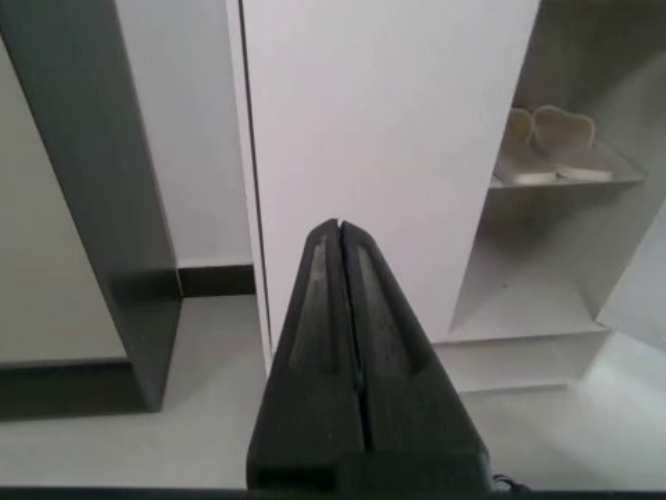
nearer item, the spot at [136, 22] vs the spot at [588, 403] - The spot at [136, 22]
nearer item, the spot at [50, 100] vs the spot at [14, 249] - The spot at [50, 100]
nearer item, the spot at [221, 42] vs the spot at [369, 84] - The spot at [369, 84]
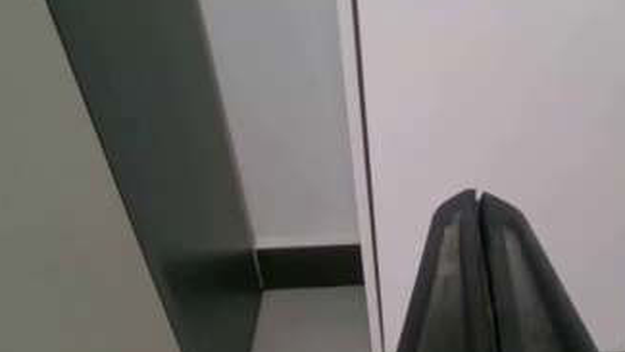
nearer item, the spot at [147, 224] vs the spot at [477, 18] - The spot at [477, 18]
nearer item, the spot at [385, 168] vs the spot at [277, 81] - The spot at [385, 168]
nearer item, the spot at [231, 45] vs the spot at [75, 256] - The spot at [75, 256]
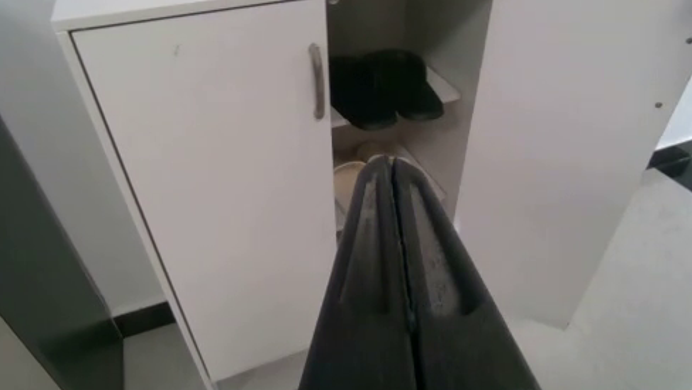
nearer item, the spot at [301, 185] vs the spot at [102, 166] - The spot at [301, 185]
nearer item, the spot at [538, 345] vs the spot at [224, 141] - The spot at [224, 141]
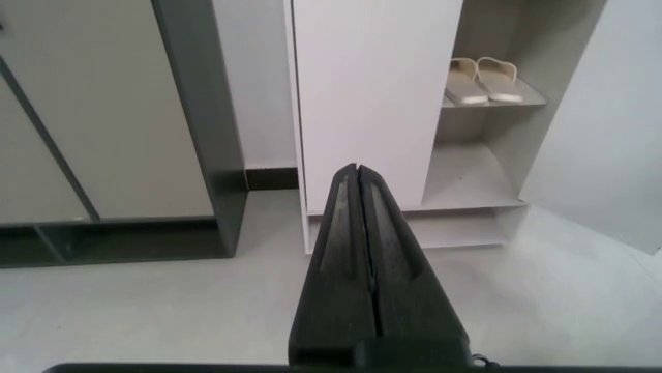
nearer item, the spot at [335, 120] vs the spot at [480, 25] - The spot at [335, 120]
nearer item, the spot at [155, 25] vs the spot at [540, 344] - The spot at [155, 25]
